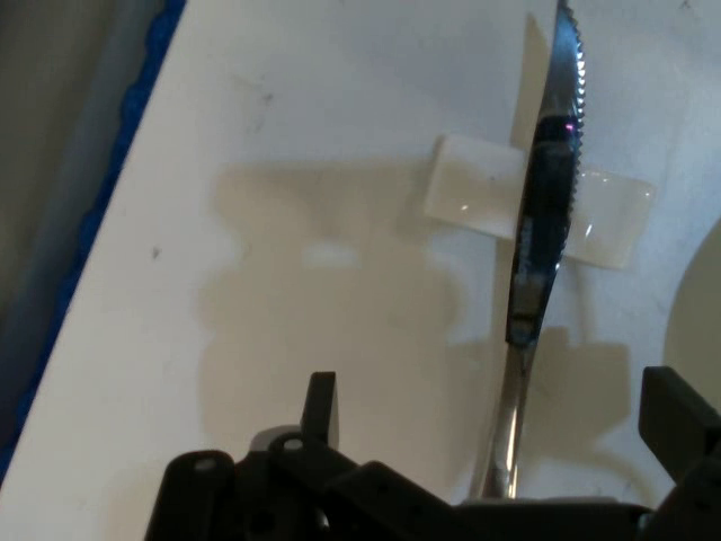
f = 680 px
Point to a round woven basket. I can't answer that: there isn't a round woven basket in the photo.
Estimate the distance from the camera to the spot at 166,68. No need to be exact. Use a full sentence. The camera's distance to the spot at 166,68 comes out to 28cm.
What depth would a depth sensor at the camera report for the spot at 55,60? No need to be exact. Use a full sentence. The range from the camera to the spot at 55,60 is 45cm.
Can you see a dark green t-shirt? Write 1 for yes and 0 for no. 0
